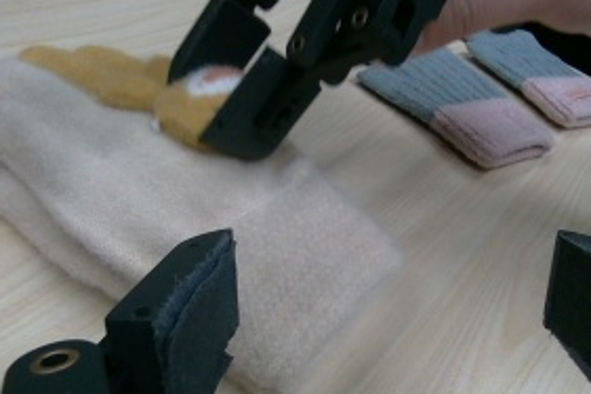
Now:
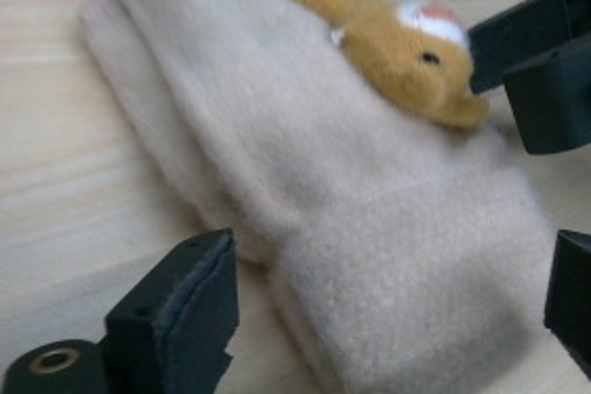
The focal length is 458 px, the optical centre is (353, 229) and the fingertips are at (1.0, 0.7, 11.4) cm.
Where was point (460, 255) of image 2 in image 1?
[287, 251]
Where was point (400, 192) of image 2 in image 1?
[233, 224]
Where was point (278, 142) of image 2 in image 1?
[135, 223]
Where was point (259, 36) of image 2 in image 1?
[100, 152]
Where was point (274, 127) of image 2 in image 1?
[129, 214]
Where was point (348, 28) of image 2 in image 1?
[159, 115]
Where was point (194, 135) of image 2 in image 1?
[76, 240]
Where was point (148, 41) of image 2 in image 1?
[26, 183]
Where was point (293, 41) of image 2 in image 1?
[125, 144]
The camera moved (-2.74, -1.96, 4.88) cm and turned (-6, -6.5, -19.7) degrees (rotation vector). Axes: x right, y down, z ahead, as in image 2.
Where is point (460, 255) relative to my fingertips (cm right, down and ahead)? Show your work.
Match in image 1: (287, 251)
Lens distortion: small
Without the rotation = (287, 251) rotated by (6, 6.5, 19.7) degrees = (343, 189)
Parallax in x = 343 - 460 = -117 px
Pixels from centre = 343 - 353 = -10 px
Depth = (focal length * move right - pixels from centre * move ahead) / parallax = (458 * (-2.74) - (-10) * 4.88) / (-117) = (-1254.92 - (-48.8)) / (-117) = -1206.12 / (-117) = 10.3 cm
Right of the camera = (x - centre x) * depth / focal length = (460 - 353) * 10.3 / 458 = 2.4 cm
Down from the camera = (y - centre y) * depth / focal length = (255 - 229) * 10.3 / 458 = 0.6 cm
Offset = (right, down, depth) - fingertips = (2.4, 0.6, 10.3) - (1.0, 0.7, 11.4) = (1.4, -0.1, -1.1) cm
Would closing now pinch that exact spot? yes
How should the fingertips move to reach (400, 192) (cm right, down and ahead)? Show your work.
Match in image 1: (233, 224)
Lens distortion: small
Without the rotation = (233, 224) rotated by (6, 6.5, 19.7) degrees = (302, 146)
Parallax in x = 302 - 400 = -98 px
Pixels from centre = 302 - 353 = -51 px
Depth = (focal length * move right - pixels from centre * move ahead) / parallax = (458 * (-2.74) - (-51) * 4.88) / (-98) = (-1254.92 - (-248.88)) / (-98) = -1006.04 / (-98) = 10.3 cm
Right of the camera = (x - centre x) * depth / focal length = (400 - 353) * 10.3 / 458 = 1.1 cm
Down from the camera = (y - centre y) * depth / focal length = (192 - 229) * 10.3 / 458 = -0.8 cm
Offset = (right, down, depth) - fingertips = (1.1, -0.8, 10.3) - (1.0, 0.7, 11.4) = (0.1, -1.5, -1.1) cm
Would closing now pinch that exact spot? no
